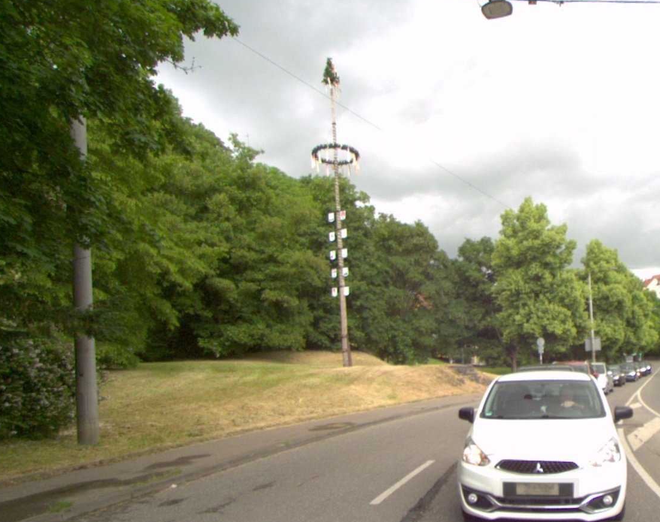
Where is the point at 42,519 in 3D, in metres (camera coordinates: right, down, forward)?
(-3.15, 2.98, 6.99)

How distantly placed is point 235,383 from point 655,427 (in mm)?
17083

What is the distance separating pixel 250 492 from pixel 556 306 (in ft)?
123

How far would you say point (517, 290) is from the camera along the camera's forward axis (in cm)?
4288

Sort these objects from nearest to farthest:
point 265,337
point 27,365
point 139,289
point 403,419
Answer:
1. point 27,365
2. point 403,419
3. point 139,289
4. point 265,337

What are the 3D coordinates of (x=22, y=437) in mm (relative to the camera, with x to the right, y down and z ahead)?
(-5633, 3502, 12207)

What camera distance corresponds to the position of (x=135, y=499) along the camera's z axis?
7.65 m

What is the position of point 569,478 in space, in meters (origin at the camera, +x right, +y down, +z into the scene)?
(2.00, 1.81, 4.10)

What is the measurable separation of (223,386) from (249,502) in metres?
16.0

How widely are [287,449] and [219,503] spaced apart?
3665 millimetres

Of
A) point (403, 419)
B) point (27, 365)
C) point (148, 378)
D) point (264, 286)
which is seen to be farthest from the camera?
point (264, 286)

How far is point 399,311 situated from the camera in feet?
237

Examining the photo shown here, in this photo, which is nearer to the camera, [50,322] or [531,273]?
[50,322]

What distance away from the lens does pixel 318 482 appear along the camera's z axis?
8162mm

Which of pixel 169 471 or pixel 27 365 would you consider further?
pixel 27 365

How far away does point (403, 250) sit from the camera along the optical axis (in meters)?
61.5

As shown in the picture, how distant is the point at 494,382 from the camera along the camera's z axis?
29995 mm

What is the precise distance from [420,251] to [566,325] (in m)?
29.9

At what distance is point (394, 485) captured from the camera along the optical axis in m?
7.52

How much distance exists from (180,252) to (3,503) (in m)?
17.8

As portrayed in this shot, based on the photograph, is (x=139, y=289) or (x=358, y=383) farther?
(x=139, y=289)

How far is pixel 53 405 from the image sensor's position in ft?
42.2

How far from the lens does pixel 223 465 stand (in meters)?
9.87
